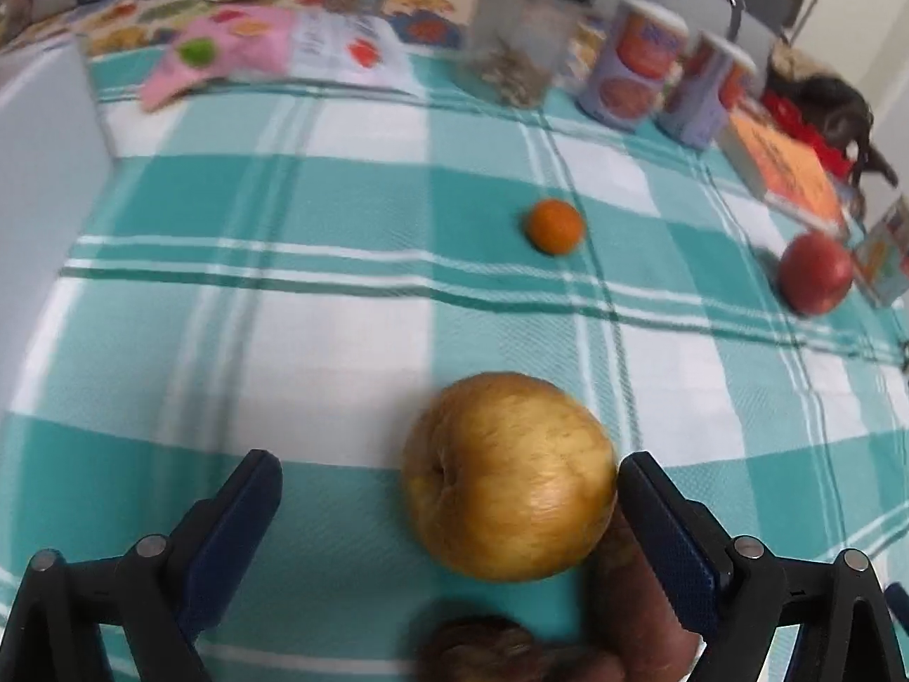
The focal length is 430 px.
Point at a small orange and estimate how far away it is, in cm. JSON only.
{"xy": [556, 225], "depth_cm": 21.5}
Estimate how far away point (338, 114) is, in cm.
26.3
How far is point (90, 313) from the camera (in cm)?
15.5
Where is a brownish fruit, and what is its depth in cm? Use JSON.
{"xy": [508, 470], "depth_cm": 10.4}
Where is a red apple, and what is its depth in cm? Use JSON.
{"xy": [817, 270], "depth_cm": 23.0}
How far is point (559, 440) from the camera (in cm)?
10.8
